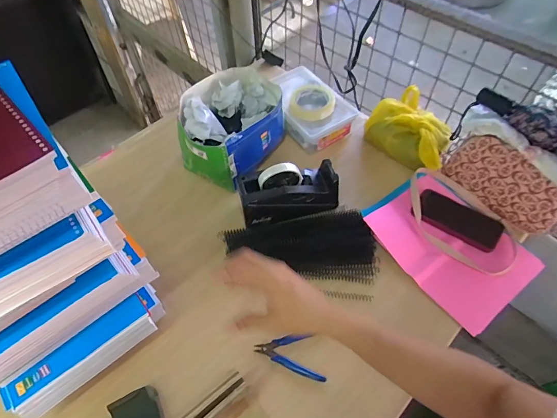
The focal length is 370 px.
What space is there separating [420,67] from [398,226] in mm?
358

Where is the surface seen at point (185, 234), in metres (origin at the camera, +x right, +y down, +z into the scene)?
(-0.211, 0.058, 0.822)

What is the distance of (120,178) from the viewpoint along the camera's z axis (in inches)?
33.99

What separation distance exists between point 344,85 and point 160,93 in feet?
5.08

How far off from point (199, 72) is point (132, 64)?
2.870 ft

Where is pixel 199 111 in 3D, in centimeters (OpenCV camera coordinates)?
(-17.6, -21.7, 81.3)

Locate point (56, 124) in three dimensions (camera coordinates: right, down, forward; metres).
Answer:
(-1.422, -0.540, 2.314)

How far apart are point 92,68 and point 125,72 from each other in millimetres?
377

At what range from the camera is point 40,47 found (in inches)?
80.57

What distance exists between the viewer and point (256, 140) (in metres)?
0.79

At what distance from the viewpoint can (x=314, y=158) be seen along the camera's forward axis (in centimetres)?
90.3

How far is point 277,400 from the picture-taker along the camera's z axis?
0.58 metres

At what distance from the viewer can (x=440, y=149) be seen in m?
0.83

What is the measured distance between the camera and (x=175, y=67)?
1.60 meters

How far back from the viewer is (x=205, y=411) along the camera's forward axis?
18.65 inches

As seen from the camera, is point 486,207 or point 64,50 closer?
point 486,207

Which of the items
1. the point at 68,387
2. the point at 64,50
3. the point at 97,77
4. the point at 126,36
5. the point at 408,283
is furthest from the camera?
the point at 97,77

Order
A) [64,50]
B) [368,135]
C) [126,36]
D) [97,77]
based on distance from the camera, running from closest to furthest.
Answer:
1. [368,135]
2. [126,36]
3. [64,50]
4. [97,77]

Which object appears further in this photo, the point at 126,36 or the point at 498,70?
the point at 126,36

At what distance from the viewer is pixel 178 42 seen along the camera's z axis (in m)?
1.49

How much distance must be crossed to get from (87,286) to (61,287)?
0.094 ft

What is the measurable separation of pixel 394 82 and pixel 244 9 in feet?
1.52
